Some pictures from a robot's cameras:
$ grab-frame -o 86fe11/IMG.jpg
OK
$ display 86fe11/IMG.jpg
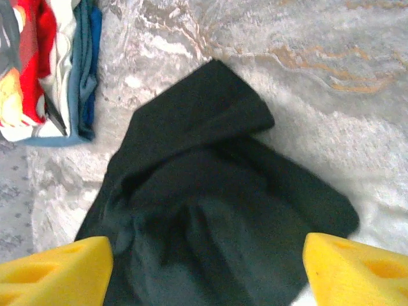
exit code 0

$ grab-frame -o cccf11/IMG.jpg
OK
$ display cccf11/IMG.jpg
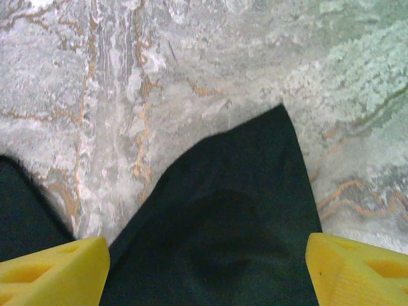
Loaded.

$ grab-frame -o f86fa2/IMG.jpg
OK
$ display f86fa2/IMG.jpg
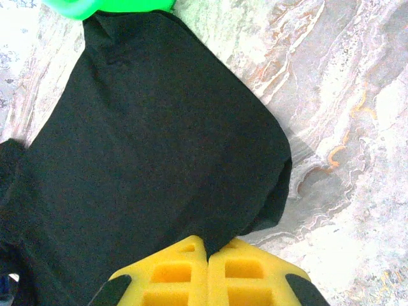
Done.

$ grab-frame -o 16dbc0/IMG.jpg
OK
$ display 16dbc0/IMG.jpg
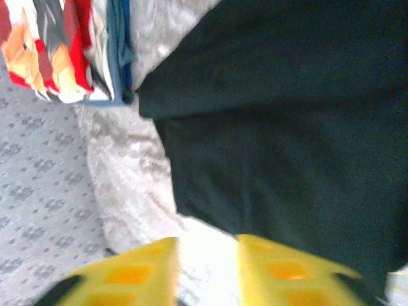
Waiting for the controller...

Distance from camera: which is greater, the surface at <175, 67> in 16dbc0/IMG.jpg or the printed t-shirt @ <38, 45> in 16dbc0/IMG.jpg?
the printed t-shirt @ <38, 45> in 16dbc0/IMG.jpg
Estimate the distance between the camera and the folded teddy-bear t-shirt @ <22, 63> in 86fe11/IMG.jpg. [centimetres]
31.2 cm
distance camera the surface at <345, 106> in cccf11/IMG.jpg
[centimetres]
11.8 cm
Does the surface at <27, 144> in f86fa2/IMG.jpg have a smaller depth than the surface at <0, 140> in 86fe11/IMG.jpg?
yes
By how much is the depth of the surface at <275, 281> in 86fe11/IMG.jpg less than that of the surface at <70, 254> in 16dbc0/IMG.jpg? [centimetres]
58.5 cm
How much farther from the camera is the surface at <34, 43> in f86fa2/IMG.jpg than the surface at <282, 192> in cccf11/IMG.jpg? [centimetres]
37.5 cm
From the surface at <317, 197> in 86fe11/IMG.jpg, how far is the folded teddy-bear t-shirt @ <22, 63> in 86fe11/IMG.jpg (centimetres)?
36.8 cm
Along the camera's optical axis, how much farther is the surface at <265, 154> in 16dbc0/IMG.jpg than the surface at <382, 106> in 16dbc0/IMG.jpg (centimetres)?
6.9 cm
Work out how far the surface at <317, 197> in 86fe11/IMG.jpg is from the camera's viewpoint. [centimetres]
16.7 cm
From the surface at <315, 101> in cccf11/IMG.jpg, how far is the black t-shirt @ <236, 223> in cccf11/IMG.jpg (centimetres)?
7.2 cm
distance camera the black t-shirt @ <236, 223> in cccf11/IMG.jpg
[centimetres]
12.7 cm
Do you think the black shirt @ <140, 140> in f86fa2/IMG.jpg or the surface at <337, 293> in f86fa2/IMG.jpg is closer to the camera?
the surface at <337, 293> in f86fa2/IMG.jpg
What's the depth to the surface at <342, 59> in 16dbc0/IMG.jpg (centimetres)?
16.1 cm
